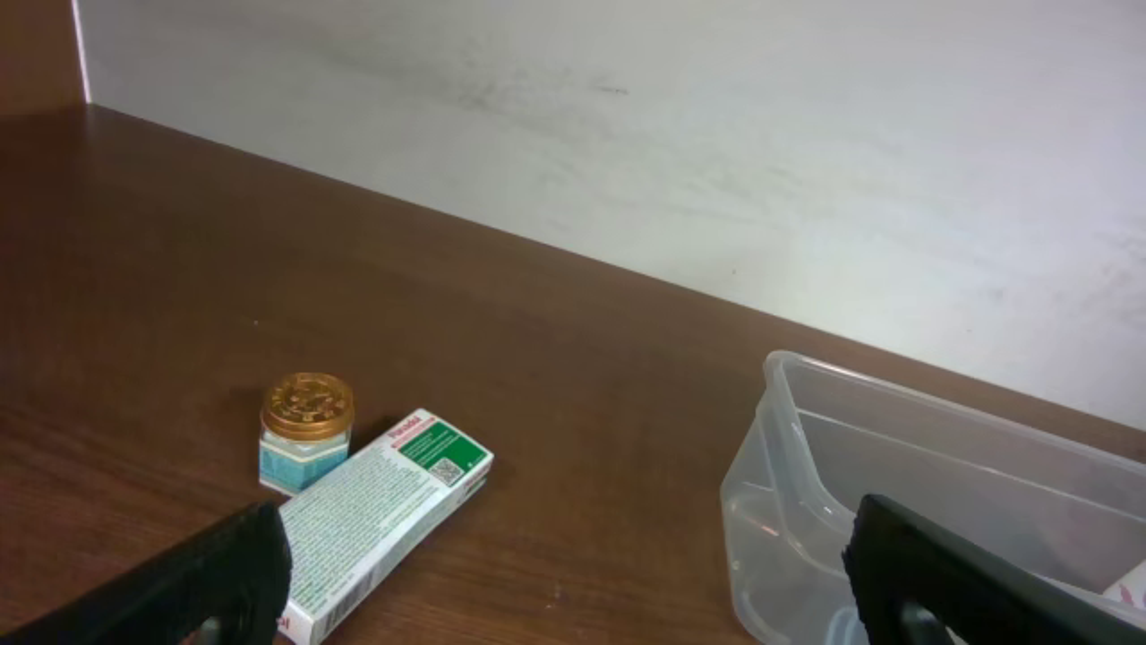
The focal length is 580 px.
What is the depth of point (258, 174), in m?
0.582
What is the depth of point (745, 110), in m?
0.557
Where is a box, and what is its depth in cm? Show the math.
Location: (360, 518)
Edge pixels: (324, 478), (401, 558)
Size in pixels = sqrt((401 - 324)^2 + (558 - 478)^2) = 111 px
Actual size: about 5.0 cm
Distance = focal length * actual size / size in pixels = 580 * 5.0 / 111 = 26.1 cm
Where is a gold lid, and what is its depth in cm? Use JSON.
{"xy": [308, 404], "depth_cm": 26.6}
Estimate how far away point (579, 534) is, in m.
0.311
